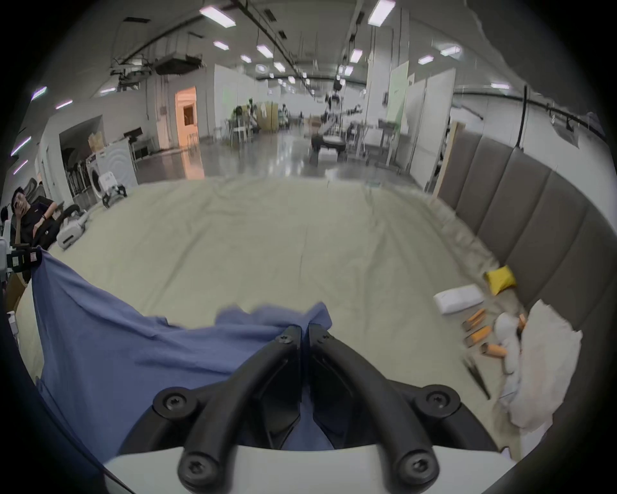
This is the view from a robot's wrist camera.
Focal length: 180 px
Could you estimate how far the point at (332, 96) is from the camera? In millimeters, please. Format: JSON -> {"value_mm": 2673}
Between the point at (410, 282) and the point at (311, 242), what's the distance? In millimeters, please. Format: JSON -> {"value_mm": 223}
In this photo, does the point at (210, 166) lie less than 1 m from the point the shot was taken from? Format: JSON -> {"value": false}
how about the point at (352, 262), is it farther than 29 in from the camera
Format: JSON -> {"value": false}
